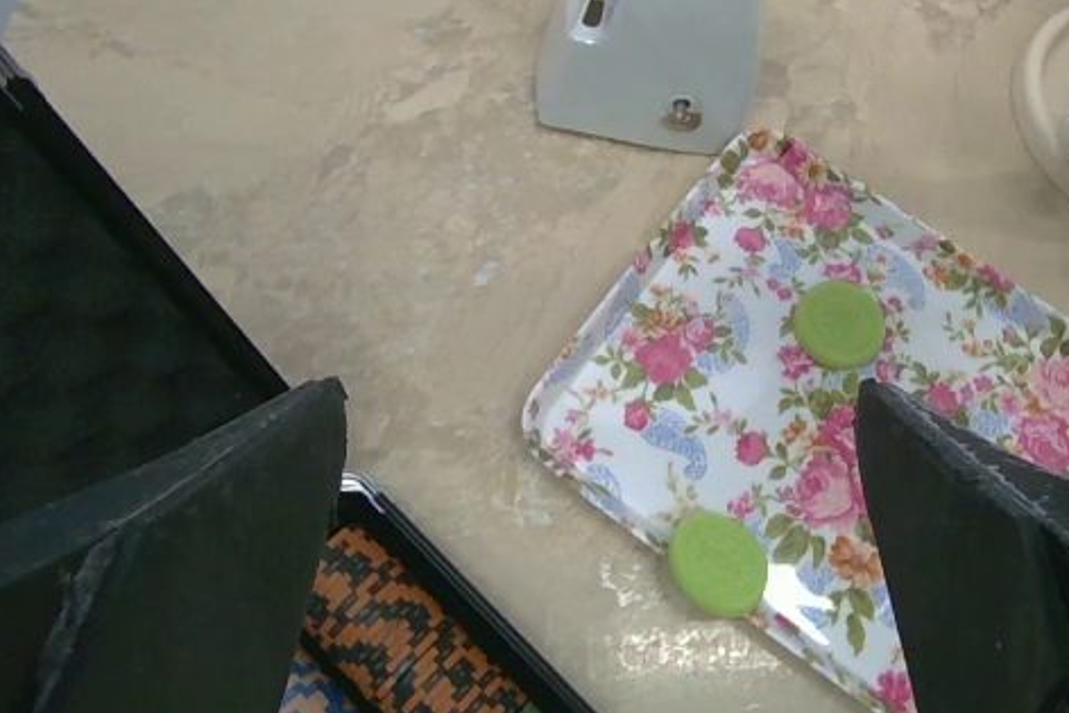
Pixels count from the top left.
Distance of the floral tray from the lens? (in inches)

Along the camera's viewing axis, the floral tray is 16 in out.

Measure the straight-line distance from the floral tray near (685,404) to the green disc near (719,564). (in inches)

The estimated distance from the green disc near (719,564) to the floral tray near (685,404) is 3 in.

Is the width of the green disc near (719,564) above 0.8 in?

Yes.

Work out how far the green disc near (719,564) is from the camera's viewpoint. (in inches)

The scene depth at the green disc near (719,564) is 14 in.

